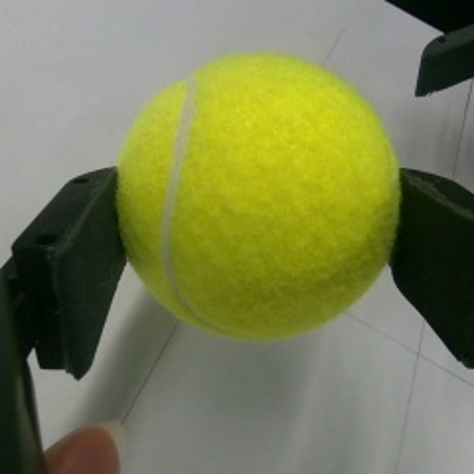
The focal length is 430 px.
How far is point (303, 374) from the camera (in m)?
0.158
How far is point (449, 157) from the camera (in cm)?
24.6
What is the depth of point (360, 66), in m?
0.263
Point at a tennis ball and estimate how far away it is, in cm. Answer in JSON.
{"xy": [259, 196], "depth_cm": 8.4}
